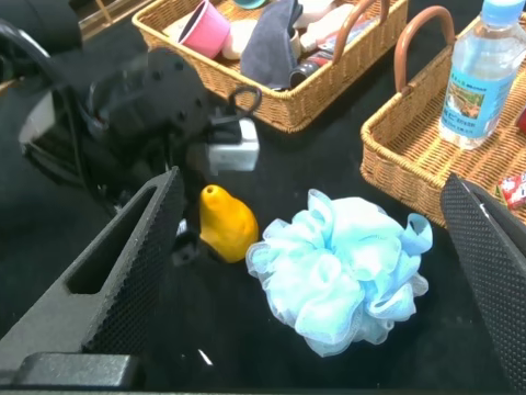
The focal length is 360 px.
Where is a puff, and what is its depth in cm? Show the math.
Location: (343, 269)
Opposite edges: (297, 214), (403, 320)
Size in the image = √((403 − 297)² + (320 − 214)²) = 150 px
Real size ≈ 12.4 cm
Distance = focal length × real size / size in the image = 360 × 12.4 / 150 = 29.8 cm
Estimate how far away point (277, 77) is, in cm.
52.6
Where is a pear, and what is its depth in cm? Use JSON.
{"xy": [225, 223], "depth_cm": 36.7}
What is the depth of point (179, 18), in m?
0.695
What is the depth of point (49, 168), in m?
0.265
